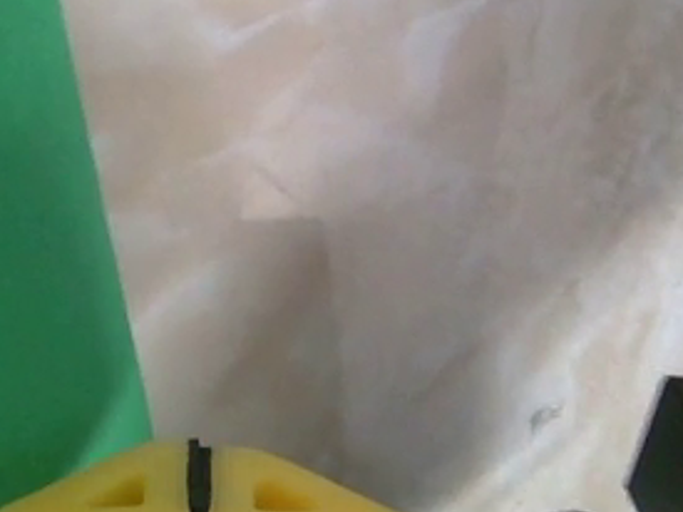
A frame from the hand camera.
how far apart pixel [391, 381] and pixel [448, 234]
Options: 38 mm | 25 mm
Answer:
25 mm
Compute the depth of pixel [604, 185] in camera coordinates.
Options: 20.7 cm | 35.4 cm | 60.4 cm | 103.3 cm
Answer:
20.7 cm
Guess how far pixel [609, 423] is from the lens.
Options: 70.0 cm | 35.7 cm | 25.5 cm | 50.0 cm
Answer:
25.5 cm
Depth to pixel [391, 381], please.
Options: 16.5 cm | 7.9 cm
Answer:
16.5 cm
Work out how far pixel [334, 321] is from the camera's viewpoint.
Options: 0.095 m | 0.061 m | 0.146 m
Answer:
0.146 m
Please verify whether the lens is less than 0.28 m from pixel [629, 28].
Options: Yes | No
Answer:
Yes
